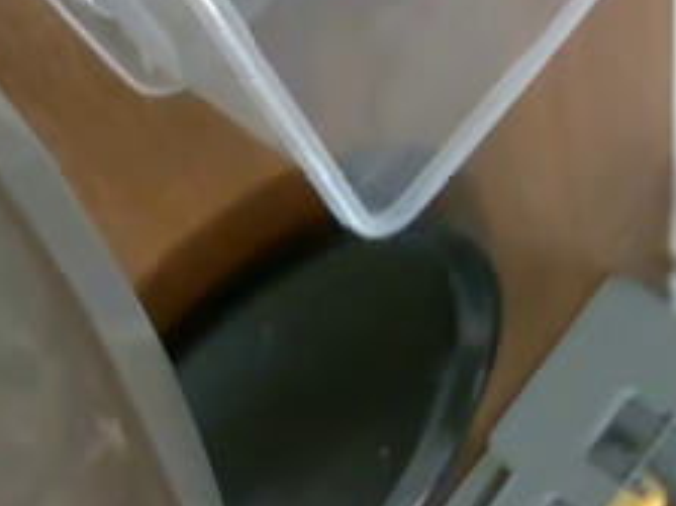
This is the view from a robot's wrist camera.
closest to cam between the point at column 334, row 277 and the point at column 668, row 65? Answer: Of the point at column 334, row 277 and the point at column 668, row 65, nearest the camera position is the point at column 334, row 277.
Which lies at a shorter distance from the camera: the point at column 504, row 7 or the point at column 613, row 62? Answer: Out of the point at column 504, row 7 and the point at column 613, row 62, closest to the camera is the point at column 504, row 7.
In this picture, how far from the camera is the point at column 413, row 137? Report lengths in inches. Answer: The distance from the camera to the point at column 413, row 137 is 10.4 inches.
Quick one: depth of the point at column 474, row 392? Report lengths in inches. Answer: Along the camera's viewing axis, the point at column 474, row 392 is 24.6 inches out.
